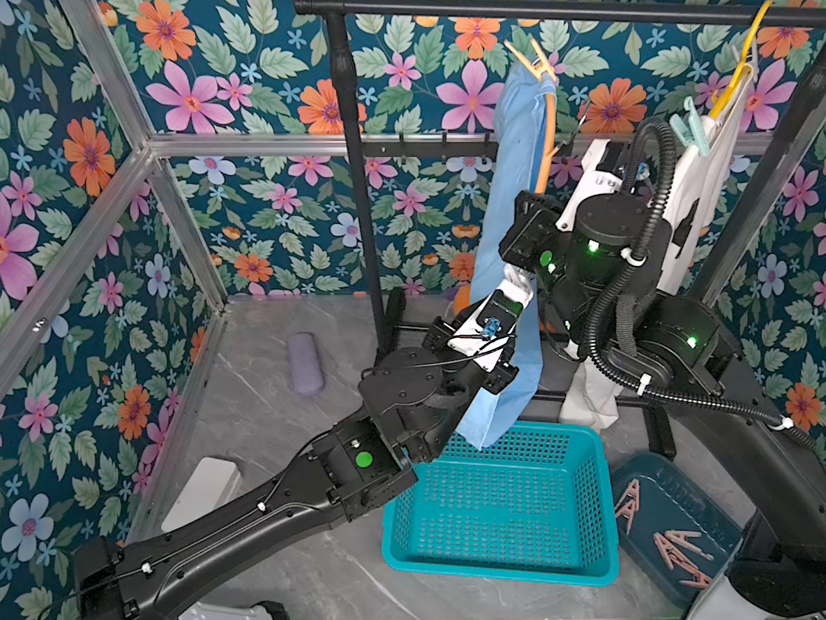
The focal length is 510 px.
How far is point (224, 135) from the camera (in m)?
0.943
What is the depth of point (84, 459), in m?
0.820
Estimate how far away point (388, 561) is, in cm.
74.7
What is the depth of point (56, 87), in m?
0.751
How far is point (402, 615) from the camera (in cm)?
79.9
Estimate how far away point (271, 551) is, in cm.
44.2
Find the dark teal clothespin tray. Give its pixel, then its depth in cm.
(666, 516), 89.0 cm
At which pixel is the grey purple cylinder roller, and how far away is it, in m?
(301, 346), 1.106 m
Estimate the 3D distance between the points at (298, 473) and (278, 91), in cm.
71.2
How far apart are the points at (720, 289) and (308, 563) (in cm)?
107.8
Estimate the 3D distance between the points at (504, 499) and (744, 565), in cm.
47.9
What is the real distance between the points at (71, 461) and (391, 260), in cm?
70.9
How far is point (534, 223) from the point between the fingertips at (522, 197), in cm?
10.7
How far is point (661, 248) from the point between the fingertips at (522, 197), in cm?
23.5
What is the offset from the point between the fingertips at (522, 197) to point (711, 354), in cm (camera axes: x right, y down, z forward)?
12.1, 17.2, -16.7
